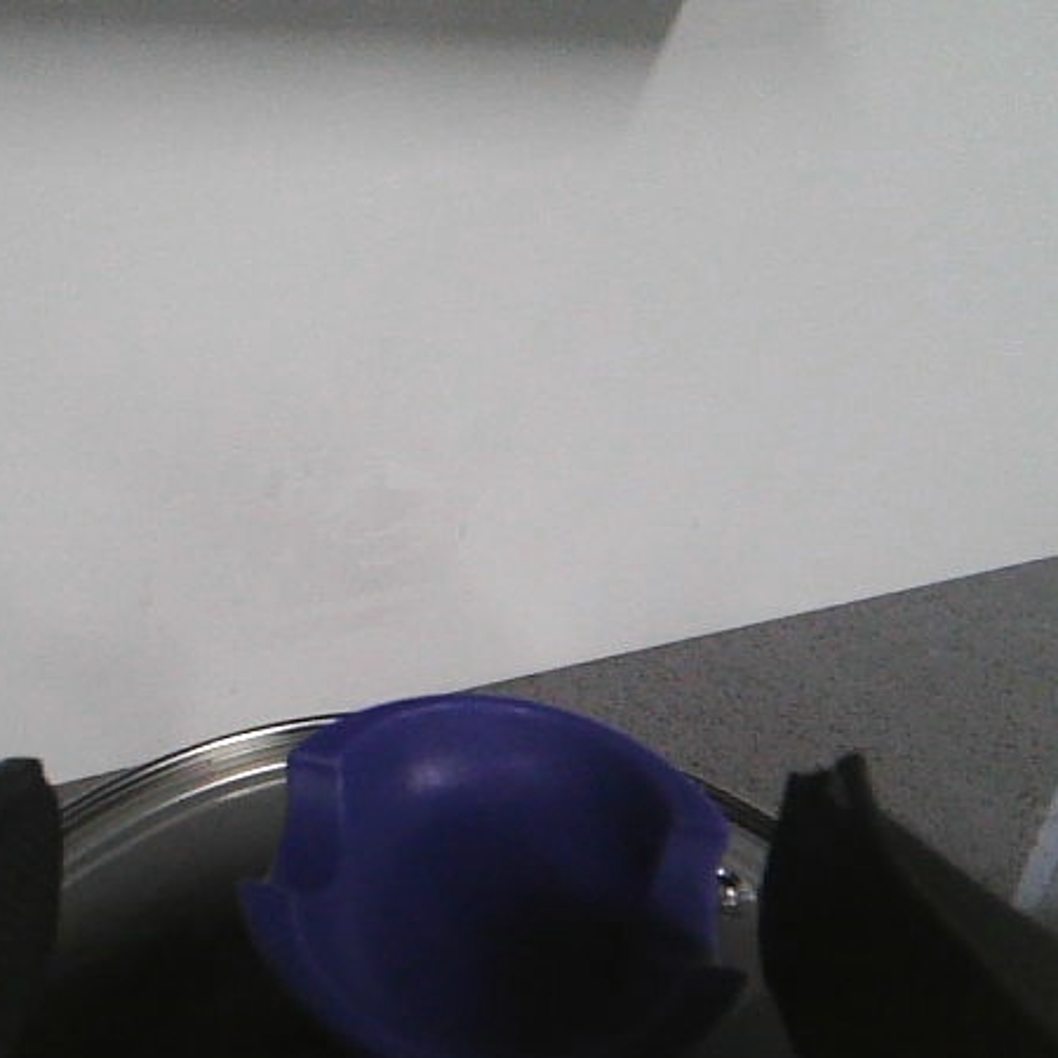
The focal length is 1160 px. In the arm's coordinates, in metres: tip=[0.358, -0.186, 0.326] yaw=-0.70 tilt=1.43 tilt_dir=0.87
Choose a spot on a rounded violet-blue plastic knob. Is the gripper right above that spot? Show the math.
Rounded violet-blue plastic knob: at (485, 899)
Spot straight below the gripper: (402, 1003)
Error right in the picture ≈ 0.010 m
Error up in the picture ≈ 0.016 m
Picture right, in the arm's axes = (cos(yaw), sin(yaw)) = (cos(-0.70), sin(-0.70)) = (0.765, -0.644)
Picture up, in the arm's axes = (-sin(yaw), cos(yaw)) = (0.644, 0.765)
Move = error right × picture right + error up × picture up = 0.010 × (0.765, -0.644) + 0.016 × (0.644, 0.765) = (0.018, 0.006) m
New position = tip + move = (0.358, -0.186) + (0.018, 0.006) = (0.376, -0.180) m
Length of the move = √(0.018² + 0.006²) = 0.019 m
Lined up (within 0.02 m)? 0.019 < 0.02, so yes
